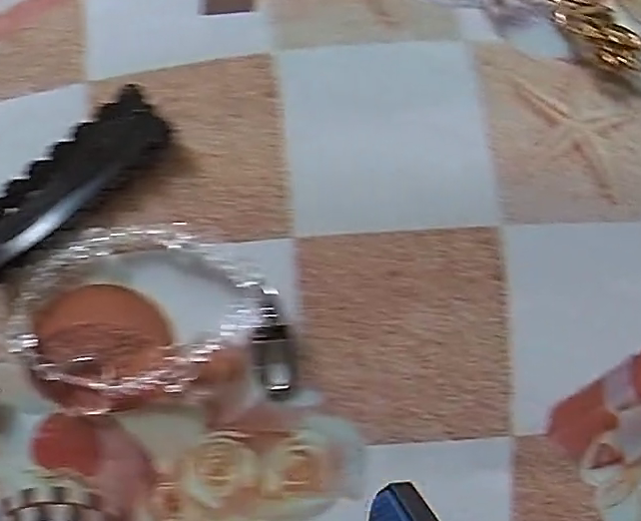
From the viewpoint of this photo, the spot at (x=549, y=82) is 0.20 m away.
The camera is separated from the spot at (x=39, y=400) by 0.19 m.
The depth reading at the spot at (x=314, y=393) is 0.19 m.
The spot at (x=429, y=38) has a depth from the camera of 0.20 m.
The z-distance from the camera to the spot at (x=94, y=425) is 0.18 m.
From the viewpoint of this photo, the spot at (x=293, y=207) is 0.19 m away.
